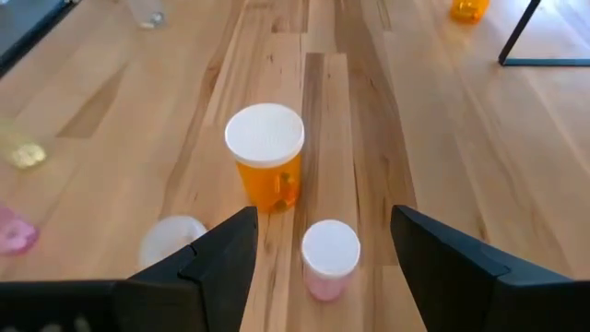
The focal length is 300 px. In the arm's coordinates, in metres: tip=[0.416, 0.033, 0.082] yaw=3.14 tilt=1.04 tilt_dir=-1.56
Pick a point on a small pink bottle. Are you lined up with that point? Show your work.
Small pink bottle: at (330, 257)
Spot straight below the gripper: (326, 252)
Offset right in the image: about 0.002 m
Offset up in the image: about -0.003 m
Image right, in the arm's axes = (cos(yaw), sin(yaw)) = (cos(3.14), sin(3.14)) = (-1.000, 0.002)
Image up, in the arm's axes = (-sin(yaw), cos(yaw)) = (-0.002, -1.000)
Move = offset right * image right + offset up * image up = 0.002 * (-1.000, 0.002) + (-0.003) * (-0.002, -1.000) = (-0.002, 0.003) m
Goal = tip + move = (0.416, 0.033) + (-0.002, 0.003) = (0.414, 0.036) m
Distance to move = sqrt((-0.002)^2 + 0.003^2) = 0.004 m
Lined up (within 0.02 m)? 0.004 < 0.02, so yes
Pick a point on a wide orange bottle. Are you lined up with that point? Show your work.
Wide orange bottle: at (264, 156)
Spot straight below the gripper: (326, 252)
Offset right in the image: about -0.031 m
Offset up in the image: about 0.052 m
Image right, in the arm's axes = (cos(yaw), sin(yaw)) = (cos(3.14), sin(3.14)) = (-1.000, 0.002)
Image up, in the arm's axes = (-sin(yaw), cos(yaw)) = (-0.002, -1.000)
Move = offset right * image right + offset up * image up = -0.031 * (-1.000, 0.002) + 0.052 * (-0.002, -1.000) = (0.031, -0.052) m
Goal = tip + move = (0.416, 0.033) + (0.031, -0.052) = (0.447, -0.019) m
Distance to move = sqrt(0.031^2 + (-0.052)^2) = 0.061 m
Lined up (within 0.02 m)? 0.061 >= 0.02, so no
